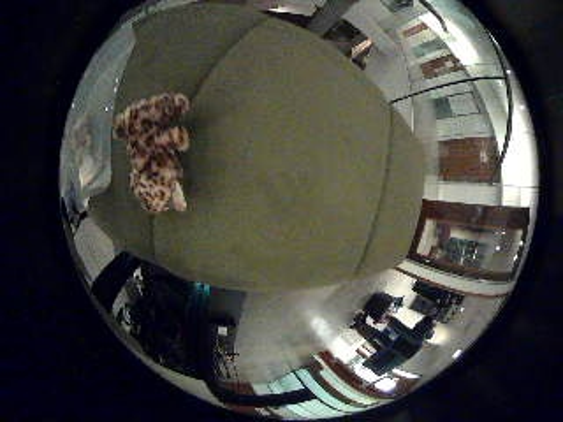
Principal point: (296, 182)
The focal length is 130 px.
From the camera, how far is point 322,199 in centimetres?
29.2

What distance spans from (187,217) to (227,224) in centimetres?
7.4

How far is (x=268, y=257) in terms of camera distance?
0.799 feet

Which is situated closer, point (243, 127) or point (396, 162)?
point (243, 127)

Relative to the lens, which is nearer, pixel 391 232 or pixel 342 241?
pixel 342 241

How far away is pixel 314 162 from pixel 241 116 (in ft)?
0.553

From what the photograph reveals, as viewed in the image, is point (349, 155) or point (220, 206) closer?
point (220, 206)

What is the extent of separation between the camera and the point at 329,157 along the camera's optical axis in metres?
0.296

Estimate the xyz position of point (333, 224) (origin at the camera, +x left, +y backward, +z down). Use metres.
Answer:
(-0.085, -0.310, 0.108)

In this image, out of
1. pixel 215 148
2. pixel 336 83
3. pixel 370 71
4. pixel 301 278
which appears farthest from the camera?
pixel 370 71

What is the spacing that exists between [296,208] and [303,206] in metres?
0.016

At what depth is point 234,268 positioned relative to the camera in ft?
0.705

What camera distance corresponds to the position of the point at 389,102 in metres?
0.431

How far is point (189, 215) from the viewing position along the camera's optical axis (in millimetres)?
180

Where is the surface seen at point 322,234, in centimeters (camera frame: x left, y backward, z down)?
(-5.7, -29.8, 13.0)

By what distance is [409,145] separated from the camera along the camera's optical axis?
50.8 cm

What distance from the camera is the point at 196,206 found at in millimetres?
186

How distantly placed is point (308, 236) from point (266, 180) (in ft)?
0.512

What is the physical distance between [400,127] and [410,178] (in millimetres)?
252

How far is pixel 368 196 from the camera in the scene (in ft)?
1.197

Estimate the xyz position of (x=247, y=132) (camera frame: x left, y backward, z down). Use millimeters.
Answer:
(92, -219, -84)

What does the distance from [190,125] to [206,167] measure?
81 mm

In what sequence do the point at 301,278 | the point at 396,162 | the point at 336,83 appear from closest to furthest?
the point at 301,278 → the point at 336,83 → the point at 396,162
